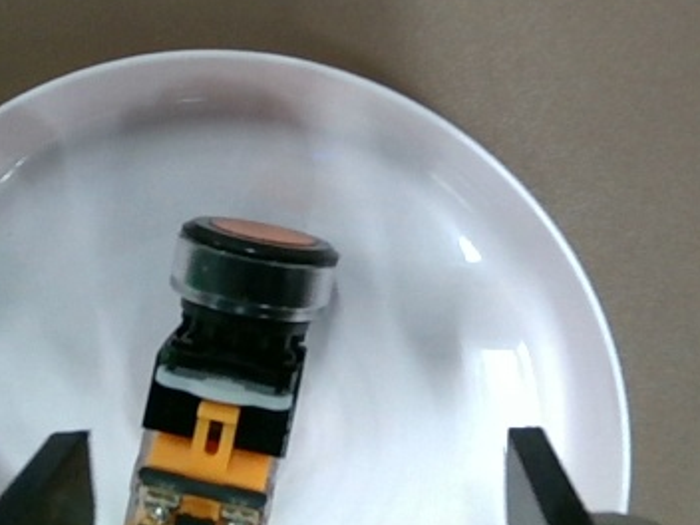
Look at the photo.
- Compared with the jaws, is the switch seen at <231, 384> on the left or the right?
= left
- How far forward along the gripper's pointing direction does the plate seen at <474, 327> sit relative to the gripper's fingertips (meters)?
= 0.017
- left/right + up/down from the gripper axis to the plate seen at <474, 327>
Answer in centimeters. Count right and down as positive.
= 4.0, -2.1
